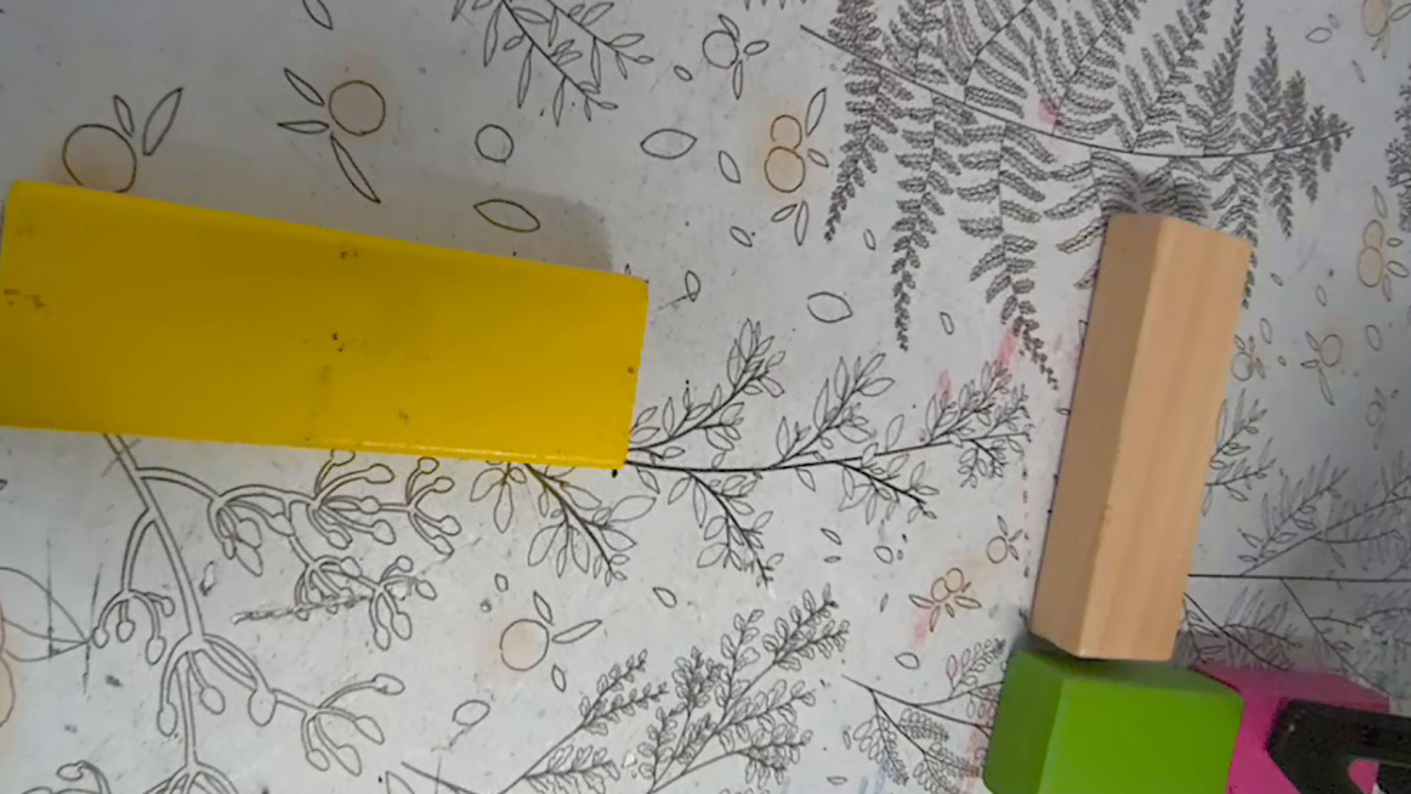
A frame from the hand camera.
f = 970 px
Q1. Let's figure out how wide the long tan wooden block at (1168, 272) is.
A) 2cm
B) 3cm
A1. B) 3cm

Q2. Need to know how long the long tan wooden block at (1168, 272) is before moving on.
A) 4cm
B) 2cm
C) 9cm
A2. C) 9cm

Q3. Give me the range from the camera to the yellow block at (175, 321).
A) 9cm
B) 13cm
C) 7cm
A3. B) 13cm

Q4. Work out which of the pink block at (1262, 791) and the long tan wooden block at (1168, 272) is closer to the camera.
A) the long tan wooden block
B) the pink block
A4. A) the long tan wooden block

Q5. how far apart the long tan wooden block at (1168, 272) and the green block at (1111, 731)
A) 3cm
B) 5cm
C) 9cm
A5. C) 9cm

